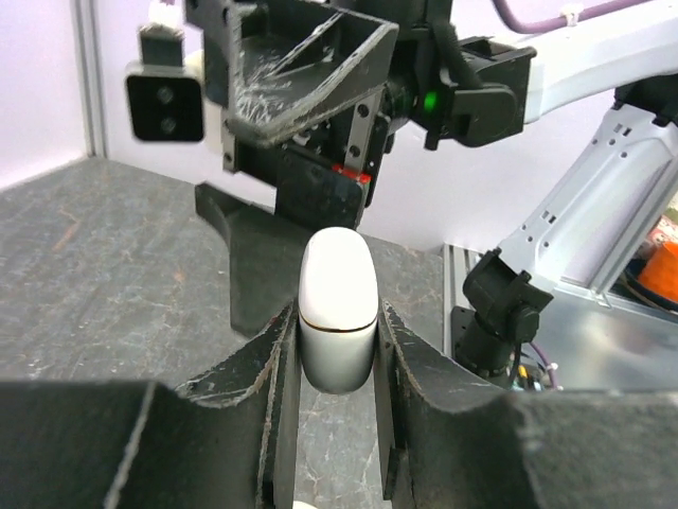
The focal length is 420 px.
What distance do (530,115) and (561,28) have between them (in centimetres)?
7.4

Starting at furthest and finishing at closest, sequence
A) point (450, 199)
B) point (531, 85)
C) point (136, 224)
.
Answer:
1. point (450, 199)
2. point (136, 224)
3. point (531, 85)

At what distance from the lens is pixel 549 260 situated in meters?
0.432

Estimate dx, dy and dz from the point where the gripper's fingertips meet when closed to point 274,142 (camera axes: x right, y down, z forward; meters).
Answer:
(-0.018, -0.050, -0.033)

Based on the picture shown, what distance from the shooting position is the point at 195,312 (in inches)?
20.06

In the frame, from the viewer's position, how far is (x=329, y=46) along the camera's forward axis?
0.158 metres

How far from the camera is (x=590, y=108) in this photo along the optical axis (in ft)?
2.136

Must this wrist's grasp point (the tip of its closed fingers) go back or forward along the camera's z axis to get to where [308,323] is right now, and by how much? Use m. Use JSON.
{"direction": "back", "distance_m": 0.038}

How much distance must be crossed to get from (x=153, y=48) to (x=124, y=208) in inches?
20.31

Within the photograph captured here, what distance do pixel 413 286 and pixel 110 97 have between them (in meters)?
0.675

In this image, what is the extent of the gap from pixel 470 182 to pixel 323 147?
1.906 feet

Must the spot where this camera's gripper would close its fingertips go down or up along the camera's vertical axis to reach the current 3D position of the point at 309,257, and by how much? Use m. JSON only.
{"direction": "up", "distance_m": 0.018}

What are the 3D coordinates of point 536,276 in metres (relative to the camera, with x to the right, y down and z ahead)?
(0.202, 0.021, 0.435)

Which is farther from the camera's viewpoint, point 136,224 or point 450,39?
point 136,224

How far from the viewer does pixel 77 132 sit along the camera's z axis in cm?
79.3

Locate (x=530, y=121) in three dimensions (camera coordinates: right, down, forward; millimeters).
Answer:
(136, -99, 303)

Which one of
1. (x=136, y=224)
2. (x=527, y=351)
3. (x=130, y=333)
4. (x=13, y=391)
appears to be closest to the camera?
(x=13, y=391)

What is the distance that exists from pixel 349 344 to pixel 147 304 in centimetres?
46.1

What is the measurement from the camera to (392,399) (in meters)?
0.086

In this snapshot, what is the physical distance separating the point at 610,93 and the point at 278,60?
67.9cm

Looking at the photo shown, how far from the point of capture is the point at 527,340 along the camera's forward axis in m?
0.476

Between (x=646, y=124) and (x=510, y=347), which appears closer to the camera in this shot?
(x=646, y=124)

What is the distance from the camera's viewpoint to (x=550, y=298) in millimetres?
453

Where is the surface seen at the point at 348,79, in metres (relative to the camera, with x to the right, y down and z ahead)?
(0.001, -0.059, 0.138)

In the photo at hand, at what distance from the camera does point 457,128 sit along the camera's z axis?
10.74 inches

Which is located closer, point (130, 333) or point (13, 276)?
point (130, 333)

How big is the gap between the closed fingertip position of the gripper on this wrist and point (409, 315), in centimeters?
46.3
